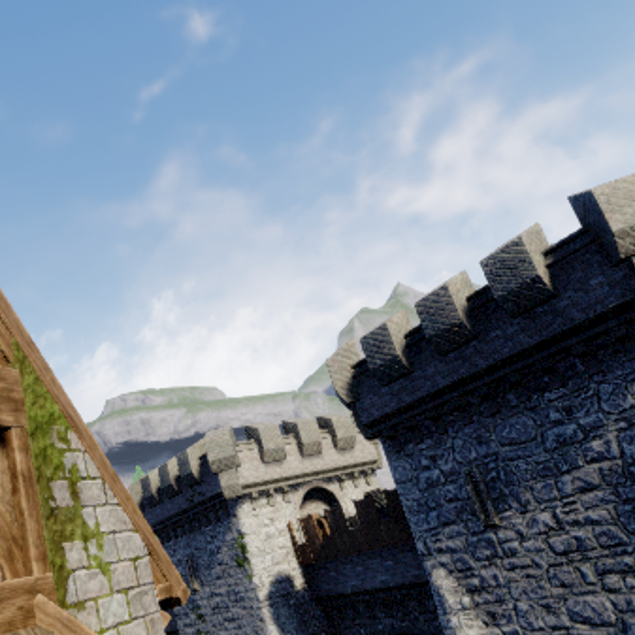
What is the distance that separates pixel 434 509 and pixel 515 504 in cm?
289

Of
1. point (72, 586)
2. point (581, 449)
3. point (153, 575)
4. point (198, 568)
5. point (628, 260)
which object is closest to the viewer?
point (72, 586)

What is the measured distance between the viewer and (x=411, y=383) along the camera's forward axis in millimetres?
20454

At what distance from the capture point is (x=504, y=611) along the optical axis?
1846cm

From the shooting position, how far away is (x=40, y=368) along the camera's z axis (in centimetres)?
370

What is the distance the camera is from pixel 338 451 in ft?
110

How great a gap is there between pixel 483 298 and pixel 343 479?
696 inches

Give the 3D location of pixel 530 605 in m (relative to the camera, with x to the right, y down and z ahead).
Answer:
(5.92, 8.34, 17.89)

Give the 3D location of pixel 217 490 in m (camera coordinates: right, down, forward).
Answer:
(-5.08, 8.74, 29.06)

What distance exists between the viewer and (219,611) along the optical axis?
1175 inches

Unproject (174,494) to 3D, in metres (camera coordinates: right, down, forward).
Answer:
(-8.00, 9.88, 31.77)

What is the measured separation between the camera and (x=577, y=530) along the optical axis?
1702 centimetres

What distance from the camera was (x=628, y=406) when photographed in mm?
16266

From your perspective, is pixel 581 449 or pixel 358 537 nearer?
pixel 581 449

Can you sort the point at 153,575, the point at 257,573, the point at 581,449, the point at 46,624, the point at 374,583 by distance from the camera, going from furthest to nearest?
1. the point at 257,573
2. the point at 374,583
3. the point at 581,449
4. the point at 153,575
5. the point at 46,624

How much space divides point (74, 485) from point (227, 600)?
29.2 meters

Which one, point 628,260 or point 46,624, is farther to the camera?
point 628,260

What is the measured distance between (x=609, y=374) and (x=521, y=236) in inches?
163

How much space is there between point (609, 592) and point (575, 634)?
165cm

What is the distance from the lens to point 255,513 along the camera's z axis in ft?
95.2

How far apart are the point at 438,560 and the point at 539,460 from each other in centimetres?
512

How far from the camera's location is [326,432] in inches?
1333

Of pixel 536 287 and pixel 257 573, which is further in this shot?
pixel 257 573
